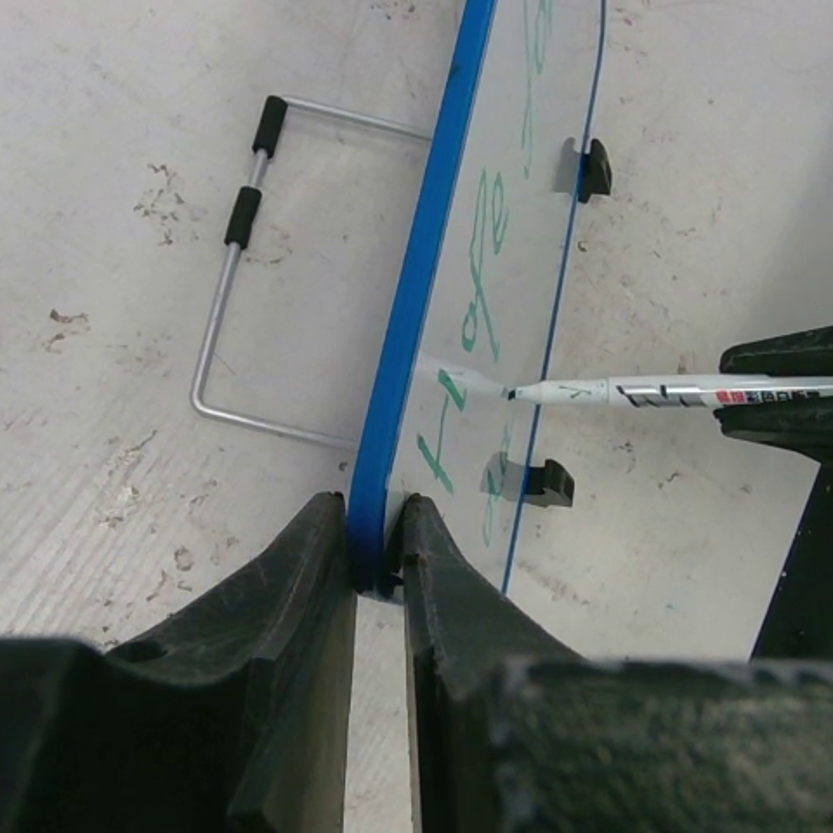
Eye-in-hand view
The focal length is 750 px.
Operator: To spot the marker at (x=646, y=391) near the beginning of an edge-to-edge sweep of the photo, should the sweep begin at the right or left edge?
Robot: right
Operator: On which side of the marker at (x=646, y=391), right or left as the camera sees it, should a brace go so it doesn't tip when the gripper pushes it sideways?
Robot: right
